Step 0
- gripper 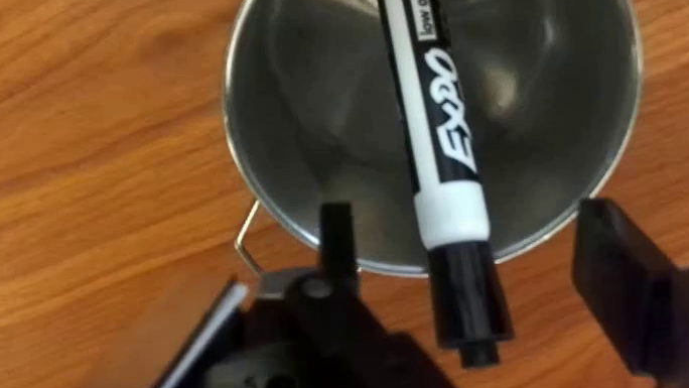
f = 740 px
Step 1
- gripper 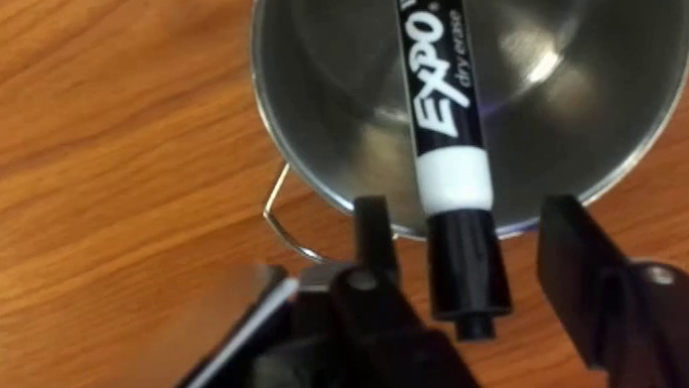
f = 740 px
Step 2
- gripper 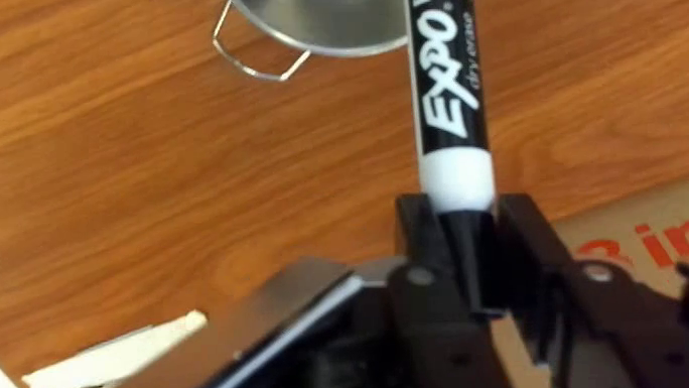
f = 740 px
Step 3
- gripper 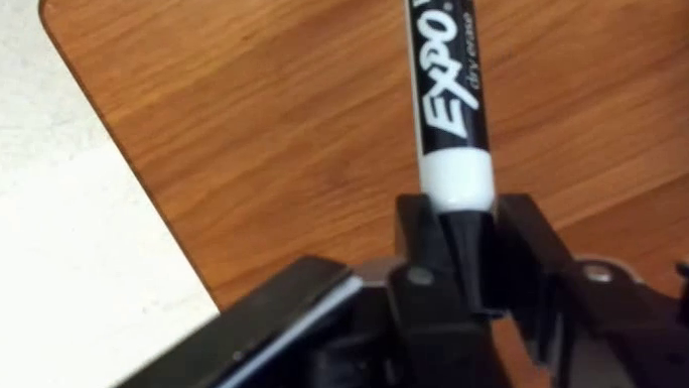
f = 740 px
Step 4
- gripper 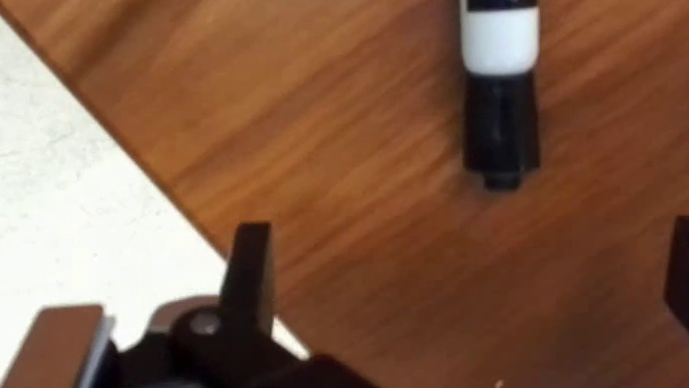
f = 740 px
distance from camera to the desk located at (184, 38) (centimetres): 17.5
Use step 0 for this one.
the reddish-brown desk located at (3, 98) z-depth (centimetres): 23.7
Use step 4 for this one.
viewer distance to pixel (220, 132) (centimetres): 18.2
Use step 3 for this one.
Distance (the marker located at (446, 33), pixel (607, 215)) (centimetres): 16.9
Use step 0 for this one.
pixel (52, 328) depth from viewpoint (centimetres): 27.6
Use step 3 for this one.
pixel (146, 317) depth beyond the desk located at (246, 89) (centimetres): 89.9
